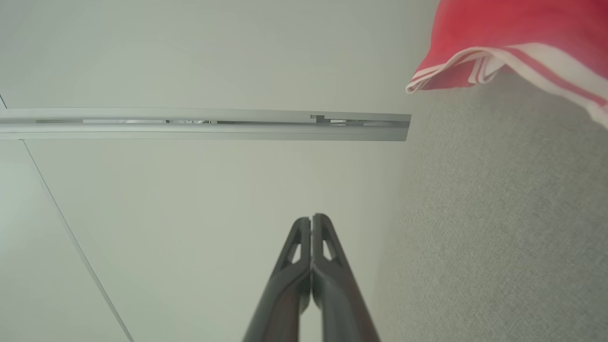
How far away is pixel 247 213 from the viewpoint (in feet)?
2.759

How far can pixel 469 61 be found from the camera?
193mm

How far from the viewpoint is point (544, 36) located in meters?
0.132

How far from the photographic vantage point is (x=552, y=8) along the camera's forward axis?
5.28 inches

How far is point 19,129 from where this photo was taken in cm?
65.7

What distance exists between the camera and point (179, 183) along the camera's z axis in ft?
2.600

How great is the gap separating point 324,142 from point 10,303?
4.030 feet

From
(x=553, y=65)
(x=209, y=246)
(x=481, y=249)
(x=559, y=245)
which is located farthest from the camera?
(x=209, y=246)

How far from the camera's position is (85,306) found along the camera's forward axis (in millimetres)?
987

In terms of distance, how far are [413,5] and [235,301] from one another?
100.5 cm

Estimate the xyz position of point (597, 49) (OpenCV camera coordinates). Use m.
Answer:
(0.117, -0.049, 0.113)

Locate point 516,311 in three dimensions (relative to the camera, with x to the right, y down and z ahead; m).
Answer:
(0.151, 0.100, 0.193)

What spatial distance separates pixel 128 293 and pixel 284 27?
98.2 cm

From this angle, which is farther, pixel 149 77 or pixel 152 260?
pixel 152 260

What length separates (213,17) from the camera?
1.987 feet

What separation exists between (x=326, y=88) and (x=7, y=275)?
3.811ft

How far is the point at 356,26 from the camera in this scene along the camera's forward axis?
63.7 centimetres

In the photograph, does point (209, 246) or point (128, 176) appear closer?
point (128, 176)

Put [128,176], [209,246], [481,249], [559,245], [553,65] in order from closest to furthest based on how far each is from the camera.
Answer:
[553,65] → [559,245] → [481,249] → [128,176] → [209,246]

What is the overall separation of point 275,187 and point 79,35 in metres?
0.530

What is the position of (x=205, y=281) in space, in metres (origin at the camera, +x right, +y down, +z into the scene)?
(-0.334, 0.375, 0.960)

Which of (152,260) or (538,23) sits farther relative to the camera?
(152,260)

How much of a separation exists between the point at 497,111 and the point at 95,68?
727 mm
